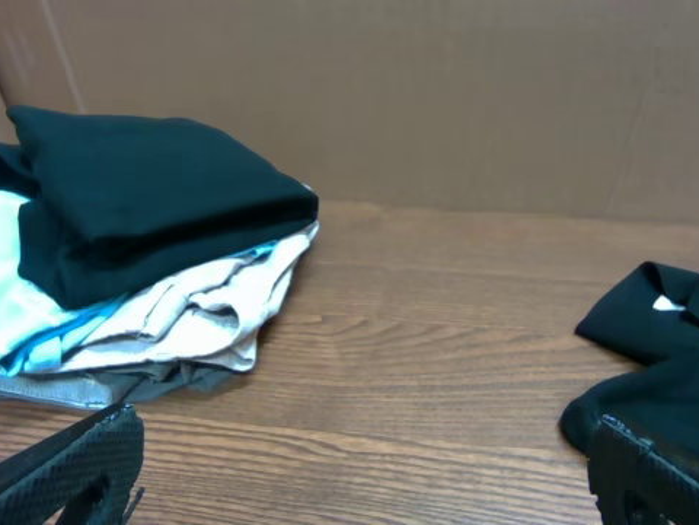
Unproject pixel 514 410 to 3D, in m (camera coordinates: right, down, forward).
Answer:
(0.112, 0.100, 0.315)

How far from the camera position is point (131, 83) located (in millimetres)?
577

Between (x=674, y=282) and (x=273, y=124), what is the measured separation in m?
0.46

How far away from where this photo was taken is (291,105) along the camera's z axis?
562 millimetres

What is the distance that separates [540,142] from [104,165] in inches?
17.73

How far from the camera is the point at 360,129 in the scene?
0.56m

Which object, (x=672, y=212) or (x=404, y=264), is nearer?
(x=404, y=264)

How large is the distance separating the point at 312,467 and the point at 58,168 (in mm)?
266

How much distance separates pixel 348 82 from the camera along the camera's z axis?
21.17 inches

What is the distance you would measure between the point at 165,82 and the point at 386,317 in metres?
0.40

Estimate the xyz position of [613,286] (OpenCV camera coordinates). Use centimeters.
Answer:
(25.7, 2.3, 44.6)

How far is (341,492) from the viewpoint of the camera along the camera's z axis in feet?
0.87

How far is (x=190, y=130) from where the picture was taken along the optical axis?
437 mm

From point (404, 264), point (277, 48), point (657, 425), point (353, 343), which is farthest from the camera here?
point (277, 48)

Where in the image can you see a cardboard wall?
(487, 102)

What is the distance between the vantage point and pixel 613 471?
0.08 metres

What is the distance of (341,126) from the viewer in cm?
56.7

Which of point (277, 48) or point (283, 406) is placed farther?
point (277, 48)
